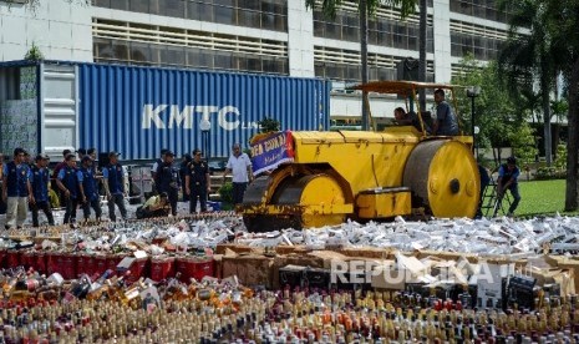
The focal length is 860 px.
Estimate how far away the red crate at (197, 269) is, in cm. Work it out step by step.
Edge pixels: (176, 270), (215, 267)
Physical size: about 41.5 cm
Size in the image = sqrt((215 - 176)^2 + (270 - 267)^2) = 39 px
Depth = focal length * physical size / size in the image = 860 * 41.5 / 39 = 915.1 cm
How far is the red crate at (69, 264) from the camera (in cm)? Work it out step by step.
Edge pixels: (69, 254), (69, 279)
Physical size: about 29.2 cm
Size in the image = 279 - 254 = 25 px
Depth = focal length * physical size / size in the image = 860 * 29.2 / 25 = 1004.5 cm
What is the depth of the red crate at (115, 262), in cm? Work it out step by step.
Edge pixels: (122, 255), (113, 271)
Physical size: about 20.6 cm
Size in the image = sqrt((122 - 113)^2 + (271 - 255)^2) = 18 px
Depth = focal length * physical size / size in the image = 860 * 20.6 / 18 = 984.2 cm
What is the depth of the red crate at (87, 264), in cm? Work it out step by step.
Edge pixels: (89, 255), (89, 275)
Physical size: about 23.2 cm
Size in the image = 275 - 255 = 20 px
Depth = focal length * physical size / size in the image = 860 * 23.2 / 20 = 997.6 cm
